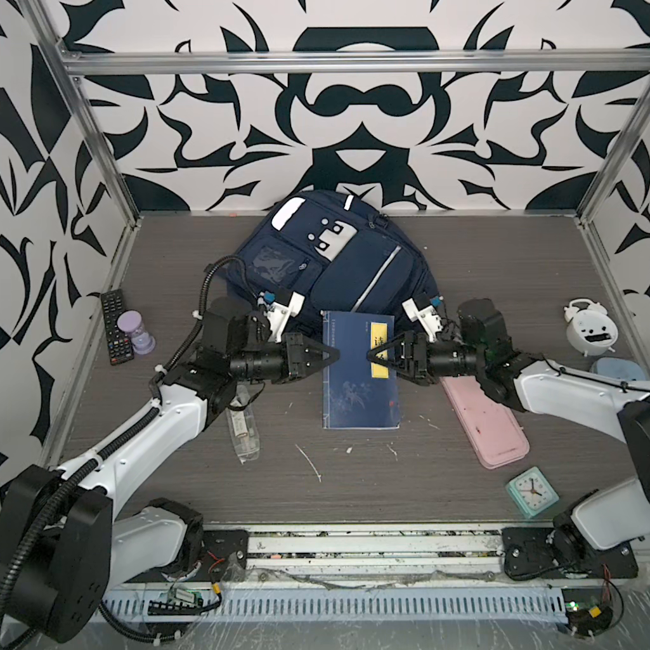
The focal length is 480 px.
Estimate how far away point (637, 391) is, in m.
0.514
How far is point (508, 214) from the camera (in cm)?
128.9
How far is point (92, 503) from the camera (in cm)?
41.8
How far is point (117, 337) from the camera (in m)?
0.994
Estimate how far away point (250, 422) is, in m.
0.890
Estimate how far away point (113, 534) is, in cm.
51.8
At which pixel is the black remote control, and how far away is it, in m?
(119, 343), 0.984 m
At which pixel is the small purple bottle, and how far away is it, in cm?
(130, 321), 92.3 cm
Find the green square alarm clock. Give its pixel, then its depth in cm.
(534, 494), 79.8 cm
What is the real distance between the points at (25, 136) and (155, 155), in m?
0.300
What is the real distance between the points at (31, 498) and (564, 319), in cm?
96.1
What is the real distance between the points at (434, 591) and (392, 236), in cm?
68.4
